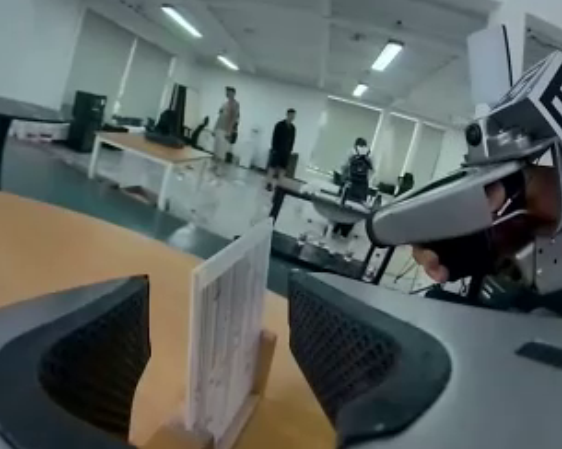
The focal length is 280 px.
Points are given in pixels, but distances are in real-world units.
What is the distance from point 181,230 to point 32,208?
183.7 centimetres

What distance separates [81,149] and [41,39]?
1.897 meters

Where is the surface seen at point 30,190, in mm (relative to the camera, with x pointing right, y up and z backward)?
(-1918, 156, -1636)

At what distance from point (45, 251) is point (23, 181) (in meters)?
2.357

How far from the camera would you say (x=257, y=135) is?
5.032 metres

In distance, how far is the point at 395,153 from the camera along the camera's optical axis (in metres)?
5.089

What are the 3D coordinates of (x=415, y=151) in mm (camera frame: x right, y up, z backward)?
(2556, 1246, -5049)

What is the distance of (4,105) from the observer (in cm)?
89.1

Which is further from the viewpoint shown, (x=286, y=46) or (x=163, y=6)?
(x=286, y=46)

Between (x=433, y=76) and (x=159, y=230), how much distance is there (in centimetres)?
459.6

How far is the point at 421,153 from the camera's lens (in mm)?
5057

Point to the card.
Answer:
(229, 330)

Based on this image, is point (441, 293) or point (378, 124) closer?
point (441, 293)

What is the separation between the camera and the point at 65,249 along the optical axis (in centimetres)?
26.2

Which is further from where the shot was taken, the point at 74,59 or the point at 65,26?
the point at 74,59

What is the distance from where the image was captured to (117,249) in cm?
30.9

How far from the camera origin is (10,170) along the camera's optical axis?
68.50 inches

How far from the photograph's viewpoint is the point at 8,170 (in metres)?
1.710
